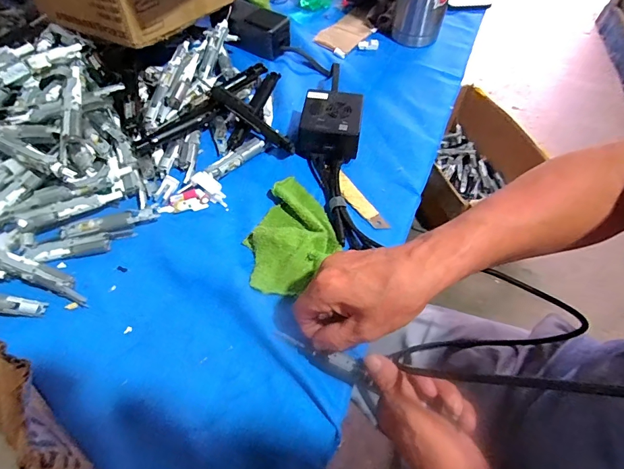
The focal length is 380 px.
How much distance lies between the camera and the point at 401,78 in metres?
0.567

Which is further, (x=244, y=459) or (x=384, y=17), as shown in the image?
(x=384, y=17)

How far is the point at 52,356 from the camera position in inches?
13.43

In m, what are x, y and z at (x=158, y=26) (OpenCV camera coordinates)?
(-0.204, -0.276, 0.498)

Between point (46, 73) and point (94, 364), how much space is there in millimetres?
378

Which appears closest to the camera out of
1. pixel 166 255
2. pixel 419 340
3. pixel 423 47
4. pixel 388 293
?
pixel 388 293

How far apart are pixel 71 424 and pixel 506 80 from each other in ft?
5.659

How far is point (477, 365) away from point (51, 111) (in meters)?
0.562

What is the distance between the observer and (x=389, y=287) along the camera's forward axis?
0.291 m

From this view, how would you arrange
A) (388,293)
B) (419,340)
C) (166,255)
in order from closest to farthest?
(388,293)
(166,255)
(419,340)

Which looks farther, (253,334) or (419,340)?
(419,340)

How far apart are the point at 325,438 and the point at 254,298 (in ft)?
0.449

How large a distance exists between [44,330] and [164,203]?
0.576 feet

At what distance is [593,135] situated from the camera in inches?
52.92

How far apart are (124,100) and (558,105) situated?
4.988 ft

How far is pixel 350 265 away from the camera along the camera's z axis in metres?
0.308

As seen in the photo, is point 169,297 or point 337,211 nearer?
point 169,297

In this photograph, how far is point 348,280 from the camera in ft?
0.971

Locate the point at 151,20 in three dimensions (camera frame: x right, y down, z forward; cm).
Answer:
(-20.8, -27.7, 48.4)

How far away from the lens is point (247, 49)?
23.76 inches

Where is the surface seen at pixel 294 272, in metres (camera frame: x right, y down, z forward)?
(-0.018, 0.037, 0.382)

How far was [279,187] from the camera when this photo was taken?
438 millimetres

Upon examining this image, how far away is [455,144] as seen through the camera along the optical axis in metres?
1.322
